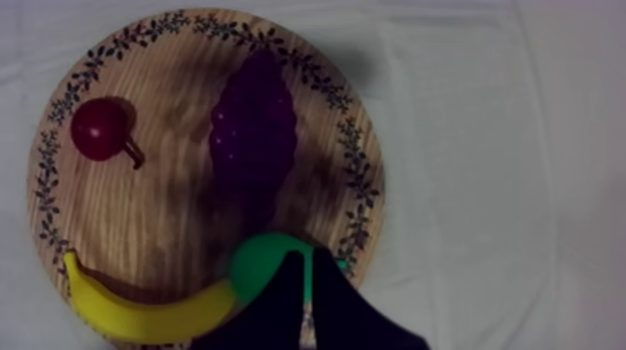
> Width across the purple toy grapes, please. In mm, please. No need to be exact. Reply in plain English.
Measured across, the purple toy grapes comes to 61 millimetres.
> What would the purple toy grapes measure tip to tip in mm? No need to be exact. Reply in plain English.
The real-world length of the purple toy grapes comes to approximately 134 millimetres.
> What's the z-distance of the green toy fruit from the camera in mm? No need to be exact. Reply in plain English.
The distance between the lens and the green toy fruit is 243 millimetres.
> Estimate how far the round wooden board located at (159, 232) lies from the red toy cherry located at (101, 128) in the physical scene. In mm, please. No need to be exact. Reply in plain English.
The distance separating the red toy cherry located at (101, 128) and the round wooden board located at (159, 232) is roughly 95 millimetres.
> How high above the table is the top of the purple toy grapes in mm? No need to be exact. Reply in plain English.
The top of the purple toy grapes is 44 millimetres above the table.
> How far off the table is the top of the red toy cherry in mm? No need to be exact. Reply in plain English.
The top of the red toy cherry is 39 millimetres above the table.
